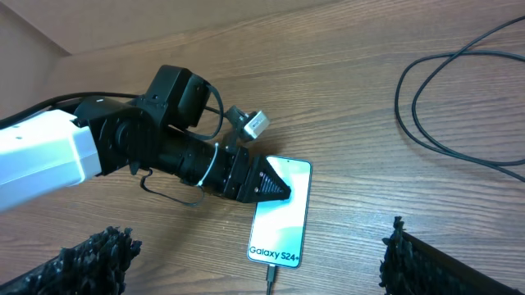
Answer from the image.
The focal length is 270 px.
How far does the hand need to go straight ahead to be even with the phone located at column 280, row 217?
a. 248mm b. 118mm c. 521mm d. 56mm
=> a
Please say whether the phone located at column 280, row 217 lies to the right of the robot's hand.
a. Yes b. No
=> a
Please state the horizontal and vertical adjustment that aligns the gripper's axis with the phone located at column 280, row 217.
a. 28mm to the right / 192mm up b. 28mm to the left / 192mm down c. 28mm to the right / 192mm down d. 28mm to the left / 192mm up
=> c
